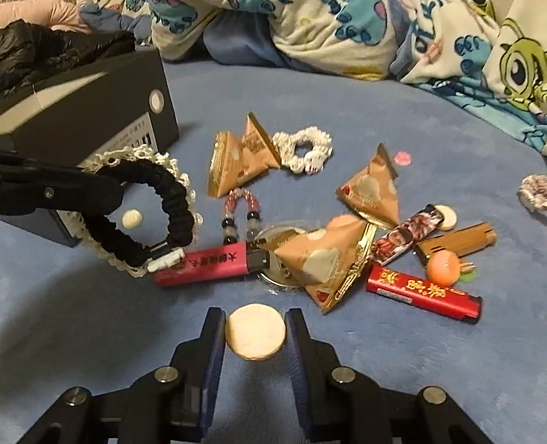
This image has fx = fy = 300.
**what is distance between the black shoebox @ (101, 101) and the surface at (494, 260)
Measure in cm. Just the number.**
35.4

**Give me the depth of the black-and-cream scrunchie @ (146, 210). Measure in cm. Just the number.**
25.4

**Let me know whether the black shoebox @ (101, 101) is farther from the camera than 10 cm. Write 1 for yes and 0 for no.**
1

**Camera distance of the round pale disc @ (255, 332), in cm? Just the number.**
11.0

**How much distance separates the camera from the surface at (494, 260), in cm? Just the number.**
18.6

**The surface at (494, 207) and the surface at (84, 74): which is further from the camera?**
surface at (84, 74)

